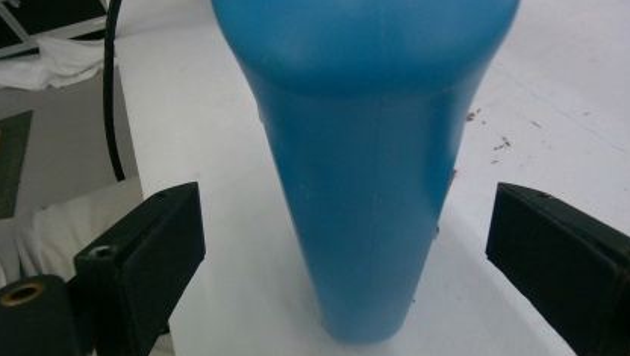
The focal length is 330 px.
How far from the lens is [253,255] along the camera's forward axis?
200mm

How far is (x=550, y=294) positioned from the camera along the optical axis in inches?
3.01

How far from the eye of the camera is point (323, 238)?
0.082 meters

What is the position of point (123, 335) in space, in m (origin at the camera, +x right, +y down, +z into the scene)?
(-0.037, 0.030, 0.063)

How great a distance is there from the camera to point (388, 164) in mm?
59

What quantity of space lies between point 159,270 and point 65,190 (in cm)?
137.3

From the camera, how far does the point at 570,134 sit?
9.12 inches

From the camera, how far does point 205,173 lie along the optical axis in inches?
9.60

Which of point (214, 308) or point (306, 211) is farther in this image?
point (214, 308)

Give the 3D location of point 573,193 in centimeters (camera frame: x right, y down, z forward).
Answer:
(16.0, 0.9, 20.3)

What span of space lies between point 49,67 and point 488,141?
201.2 cm

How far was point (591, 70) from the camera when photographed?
0.270m

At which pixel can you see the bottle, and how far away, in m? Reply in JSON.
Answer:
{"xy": [364, 149], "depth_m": 0.055}

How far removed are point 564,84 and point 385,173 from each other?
0.287 meters

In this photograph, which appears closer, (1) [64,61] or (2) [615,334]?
(2) [615,334]

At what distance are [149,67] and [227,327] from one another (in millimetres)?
284

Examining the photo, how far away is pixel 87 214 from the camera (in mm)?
386

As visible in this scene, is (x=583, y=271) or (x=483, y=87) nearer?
(x=583, y=271)
